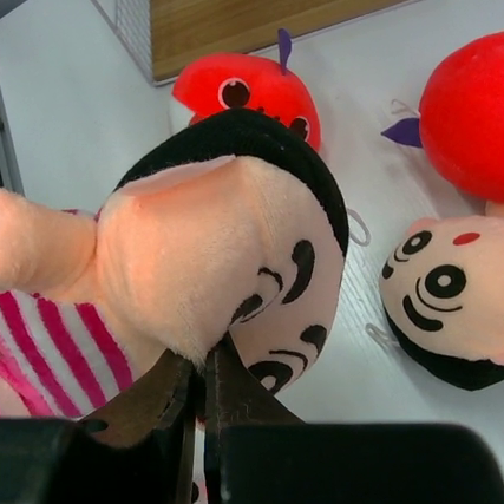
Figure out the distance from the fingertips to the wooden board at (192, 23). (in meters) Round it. 0.44 m
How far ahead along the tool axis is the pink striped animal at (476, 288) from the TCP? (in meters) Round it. 0.07 m
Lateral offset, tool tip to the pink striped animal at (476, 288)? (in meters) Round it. right: 0.14 m
